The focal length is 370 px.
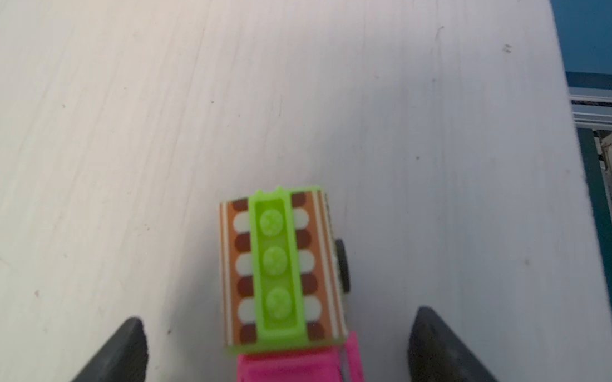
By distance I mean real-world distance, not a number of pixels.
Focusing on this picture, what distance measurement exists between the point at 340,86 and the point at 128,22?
9.0 centimetres

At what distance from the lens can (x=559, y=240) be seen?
113 millimetres

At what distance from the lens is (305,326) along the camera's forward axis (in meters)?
0.077

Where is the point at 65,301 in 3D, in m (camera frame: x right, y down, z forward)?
(-0.072, 0.030, 0.111)

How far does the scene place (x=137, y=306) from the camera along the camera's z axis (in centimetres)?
11.1

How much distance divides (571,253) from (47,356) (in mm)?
147

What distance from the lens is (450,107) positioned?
124 millimetres

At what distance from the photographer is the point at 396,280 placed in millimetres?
111

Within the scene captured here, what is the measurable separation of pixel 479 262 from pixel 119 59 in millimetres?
137

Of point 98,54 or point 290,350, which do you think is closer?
point 290,350

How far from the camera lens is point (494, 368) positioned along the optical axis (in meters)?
0.105

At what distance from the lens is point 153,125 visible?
0.126m

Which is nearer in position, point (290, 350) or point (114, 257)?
point (290, 350)

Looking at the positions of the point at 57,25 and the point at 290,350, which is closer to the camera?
the point at 290,350

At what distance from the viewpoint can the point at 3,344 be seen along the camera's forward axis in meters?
0.108

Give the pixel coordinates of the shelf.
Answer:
(23,75)

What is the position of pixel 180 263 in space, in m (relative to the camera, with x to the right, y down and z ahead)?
(-0.038, 0.019, 0.113)
